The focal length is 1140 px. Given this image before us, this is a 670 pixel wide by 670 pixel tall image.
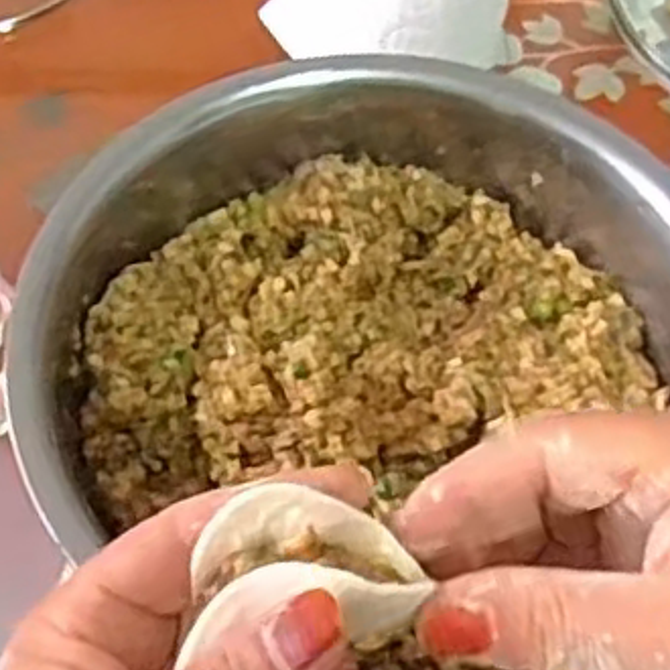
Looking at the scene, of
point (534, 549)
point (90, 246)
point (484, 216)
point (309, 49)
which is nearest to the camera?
point (534, 549)

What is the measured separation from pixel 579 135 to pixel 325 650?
0.317 m

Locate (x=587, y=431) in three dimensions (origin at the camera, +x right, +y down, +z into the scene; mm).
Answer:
(57, 22, 266)

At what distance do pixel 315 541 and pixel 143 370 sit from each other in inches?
8.75

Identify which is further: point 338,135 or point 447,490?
point 338,135

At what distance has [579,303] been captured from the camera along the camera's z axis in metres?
0.510

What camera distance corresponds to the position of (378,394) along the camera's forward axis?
1.530ft

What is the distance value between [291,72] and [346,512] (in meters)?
0.285

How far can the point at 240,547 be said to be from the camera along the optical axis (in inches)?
10.65

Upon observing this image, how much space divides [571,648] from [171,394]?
0.247 metres

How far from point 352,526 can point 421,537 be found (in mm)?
17

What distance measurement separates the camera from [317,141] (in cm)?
54.8

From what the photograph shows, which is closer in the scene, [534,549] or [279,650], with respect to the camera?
[279,650]

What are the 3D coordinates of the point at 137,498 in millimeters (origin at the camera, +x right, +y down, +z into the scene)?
(-78, 64, 447)

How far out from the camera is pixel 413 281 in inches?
20.64

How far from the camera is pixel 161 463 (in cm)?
45.7

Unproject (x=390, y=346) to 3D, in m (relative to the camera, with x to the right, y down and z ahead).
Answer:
(0.023, 0.004, 0.483)

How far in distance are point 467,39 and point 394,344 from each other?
190 mm

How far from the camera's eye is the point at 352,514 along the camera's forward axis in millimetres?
270

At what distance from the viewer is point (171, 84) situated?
2.895 ft

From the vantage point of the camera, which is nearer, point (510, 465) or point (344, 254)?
point (510, 465)

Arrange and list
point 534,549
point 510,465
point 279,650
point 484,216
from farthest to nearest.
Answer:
point 484,216 > point 534,549 > point 510,465 > point 279,650

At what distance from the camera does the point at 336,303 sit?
48.8cm
